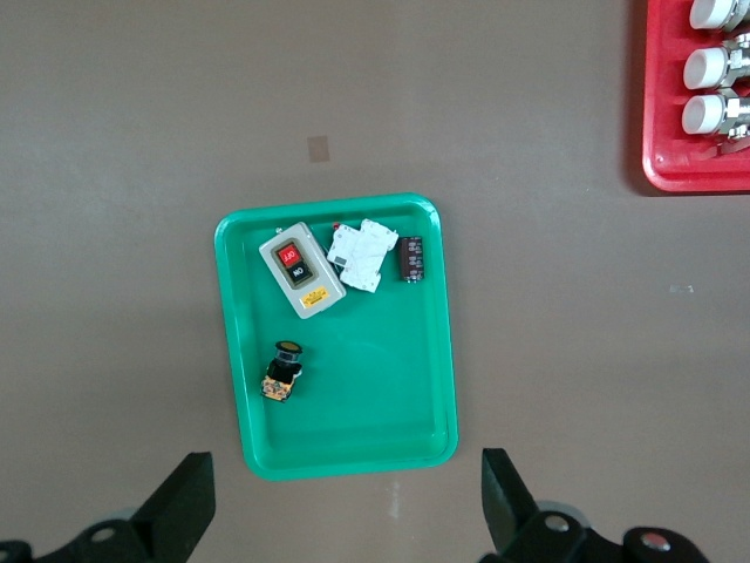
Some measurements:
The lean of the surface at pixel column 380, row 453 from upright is 39°.
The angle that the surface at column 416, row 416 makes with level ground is 1°.
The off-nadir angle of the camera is 7°.
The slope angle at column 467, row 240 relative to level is 0°.
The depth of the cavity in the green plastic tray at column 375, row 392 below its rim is 1.1 in.
